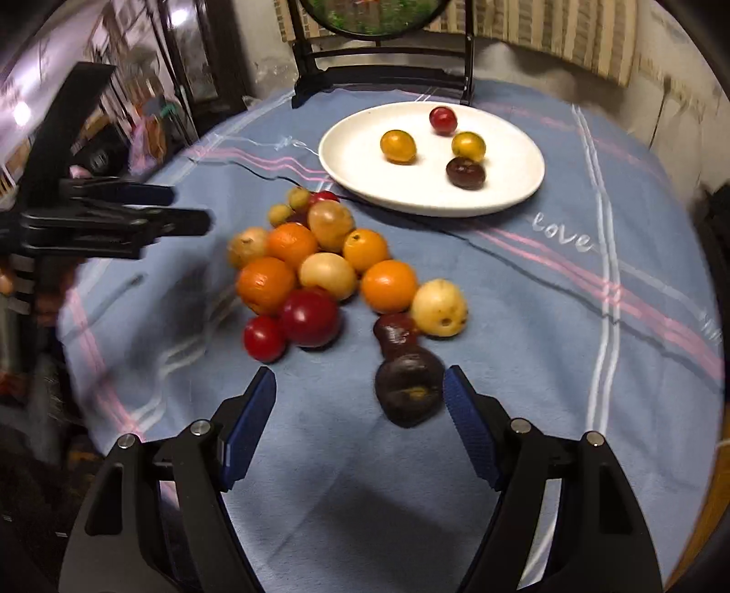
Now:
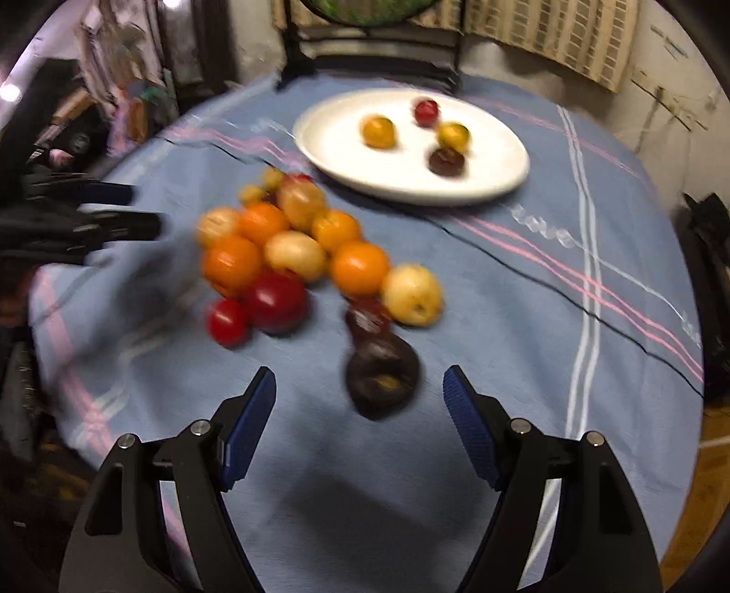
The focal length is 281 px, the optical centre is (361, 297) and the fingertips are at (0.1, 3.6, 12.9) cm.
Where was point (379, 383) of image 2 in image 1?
[408, 393]
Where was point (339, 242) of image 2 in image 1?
[367, 259]
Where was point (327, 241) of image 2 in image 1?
[355, 259]
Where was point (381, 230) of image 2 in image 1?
[406, 245]
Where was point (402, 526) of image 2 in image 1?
[431, 529]
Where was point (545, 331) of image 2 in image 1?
[567, 338]
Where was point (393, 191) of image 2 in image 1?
[416, 205]
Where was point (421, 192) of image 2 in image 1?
[443, 205]
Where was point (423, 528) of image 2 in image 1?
[451, 531]
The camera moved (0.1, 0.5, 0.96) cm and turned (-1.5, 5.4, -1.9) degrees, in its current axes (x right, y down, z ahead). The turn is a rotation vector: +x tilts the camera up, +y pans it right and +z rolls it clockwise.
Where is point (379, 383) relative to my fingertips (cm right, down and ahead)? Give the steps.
In image 1: (408, 393)
Lens distortion: small
Without the rotation = (408, 393) rotated by (1.5, -5.4, 1.9) degrees = (378, 385)
Parallax in y = 385 - 383 = 2 px, too small to triangulate
Estimated depth ~ 14.3 cm
Right of the camera = (x - centre x) * depth / focal length = (379 - 361) * 14.3 / 281 = 0.9 cm
Down from the camera = (y - centre y) * depth / focal length = (383 - 297) * 14.3 / 281 = 4.4 cm
From the fingertips = (right, down, depth) - fingertips = (0.9, 4.4, 14.3) - (0.1, 3.6, 12.9) = (0.8, 0.8, 1.4) cm
If I closed now, would that point be between the fingertips? maybe
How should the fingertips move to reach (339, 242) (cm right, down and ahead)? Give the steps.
In image 1: (367, 259)
Lens distortion: small
Without the rotation = (367, 259) rotated by (1.5, -5.4, 1.9) degrees = (342, 251)
Parallax in y = 251 - 242 = 9 px, too small to triangulate
Estimated depth ~ 19.0 cm
Right of the camera = (x - centre x) * depth / focal length = (339 - 361) * 19.0 / 281 = -1.5 cm
Down from the camera = (y - centre y) * depth / focal length = (242 - 297) * 19.0 / 281 = -3.7 cm
From the fingertips = (right, down, depth) - fingertips = (-1.5, -3.7, 19.0) - (0.1, 3.6, 12.9) = (-1.6, -7.3, 6.1) cm
If I closed now, would that point be between the fingertips? no
